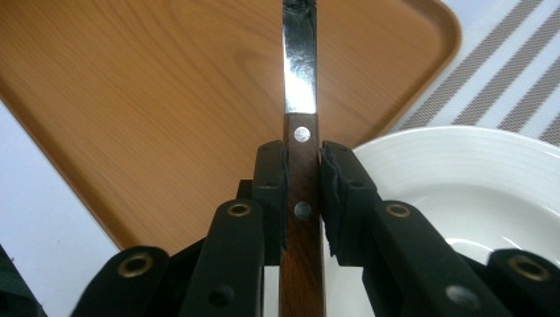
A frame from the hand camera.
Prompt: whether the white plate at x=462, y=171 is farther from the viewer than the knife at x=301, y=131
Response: Yes

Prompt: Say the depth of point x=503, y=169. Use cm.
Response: 15

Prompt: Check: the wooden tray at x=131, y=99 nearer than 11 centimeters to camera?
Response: No

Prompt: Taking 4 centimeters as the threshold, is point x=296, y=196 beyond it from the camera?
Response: Yes

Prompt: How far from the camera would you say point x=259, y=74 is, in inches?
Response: 8

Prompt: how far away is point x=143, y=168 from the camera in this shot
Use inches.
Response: 7

